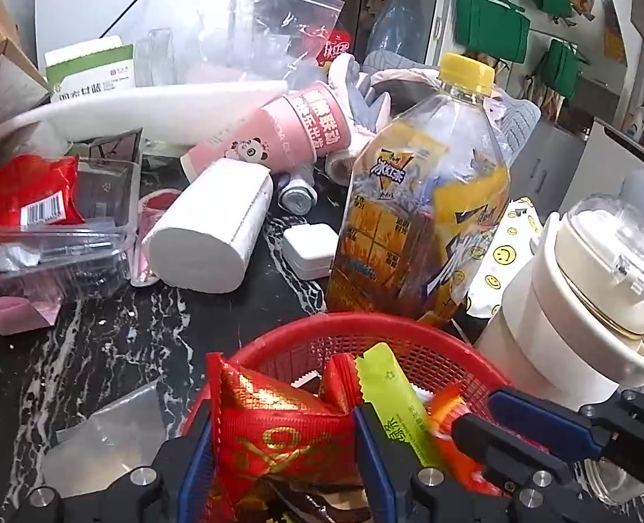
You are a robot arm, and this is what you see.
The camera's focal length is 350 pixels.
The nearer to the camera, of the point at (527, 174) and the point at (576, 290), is the point at (576, 290).
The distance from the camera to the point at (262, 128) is three hundred forty-three millimetres.
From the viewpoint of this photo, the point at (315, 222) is three hundred seventy-seven millimetres away.
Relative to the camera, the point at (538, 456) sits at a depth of eighty-nine millimetres.
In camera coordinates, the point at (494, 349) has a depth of one hundred eighty-eight millimetres.
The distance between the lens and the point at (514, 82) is one thousand seven hundred seventy millimetres.
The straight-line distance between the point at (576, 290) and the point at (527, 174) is one thousand nine hundred seventy-six millimetres.
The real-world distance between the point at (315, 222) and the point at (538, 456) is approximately three hundred seventeen millimetres.
